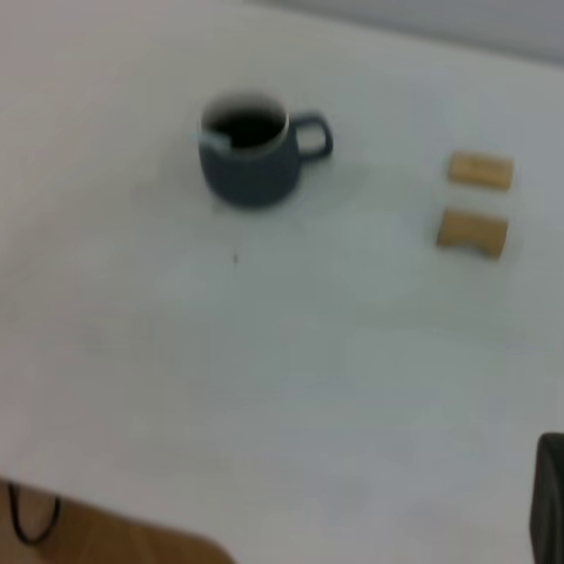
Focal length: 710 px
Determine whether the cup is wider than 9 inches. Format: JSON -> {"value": false}
